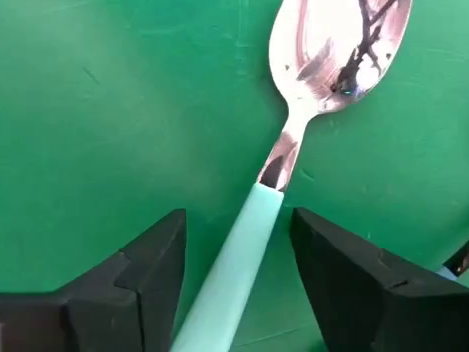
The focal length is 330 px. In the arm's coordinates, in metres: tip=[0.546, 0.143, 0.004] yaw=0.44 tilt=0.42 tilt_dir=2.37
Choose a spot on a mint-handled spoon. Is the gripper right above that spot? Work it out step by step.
Mint-handled spoon: at (250, 232)
Where the gripper would land: (248, 225)
Error right in the image: about 0.001 m
Error up in the image: about 0.000 m
Image right, in the arm's axes = (cos(yaw), sin(yaw)) = (cos(0.44), sin(0.44)) = (0.905, 0.426)
Image up, in the arm's axes = (-sin(yaw), cos(yaw)) = (-0.426, 0.905)
Move = error right * image right + error up * image up = 0.001 * (0.905, 0.426) + 0.000 * (-0.426, 0.905) = (0.001, 0.000) m
New position = tip + move = (0.546, 0.143) + (0.001, 0.000) = (0.547, 0.143) m
Distance to move = sqrt(0.001^2 + 0.000^2) = 0.001 m
Lined up (within 0.02 m)? 0.001 < 0.02, so yes
